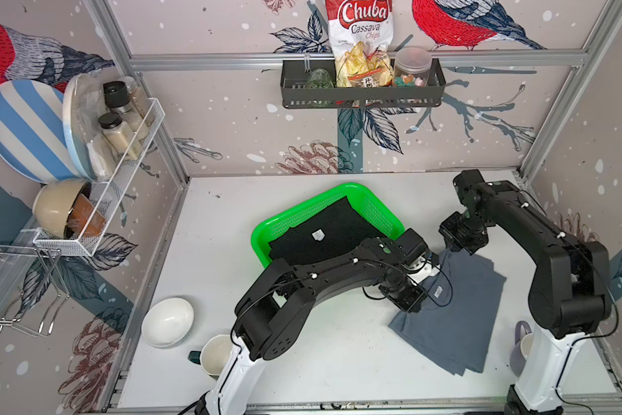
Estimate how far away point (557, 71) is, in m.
1.013
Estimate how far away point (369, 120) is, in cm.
115.5
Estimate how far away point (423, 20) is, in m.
0.912
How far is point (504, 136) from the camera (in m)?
1.209
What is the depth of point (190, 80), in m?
1.021
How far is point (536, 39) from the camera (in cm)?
94.2
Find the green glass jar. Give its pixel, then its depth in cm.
(320, 77), 91.3 cm
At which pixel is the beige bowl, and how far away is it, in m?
(52, 205), 0.608 m
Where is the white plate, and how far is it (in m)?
(84, 96), 0.684 m
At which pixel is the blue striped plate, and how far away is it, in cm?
(24, 120), 65.6 cm
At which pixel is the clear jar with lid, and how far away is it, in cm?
(414, 64), 82.9 cm
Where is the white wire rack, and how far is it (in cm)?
(137, 142), 82.4 cm
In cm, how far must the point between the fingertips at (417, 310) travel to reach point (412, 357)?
10.7
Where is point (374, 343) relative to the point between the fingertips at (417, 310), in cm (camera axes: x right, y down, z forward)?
-10.4, 8.0, -0.1
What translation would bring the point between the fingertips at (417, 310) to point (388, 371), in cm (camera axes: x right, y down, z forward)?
-7.6, 12.8, -4.0
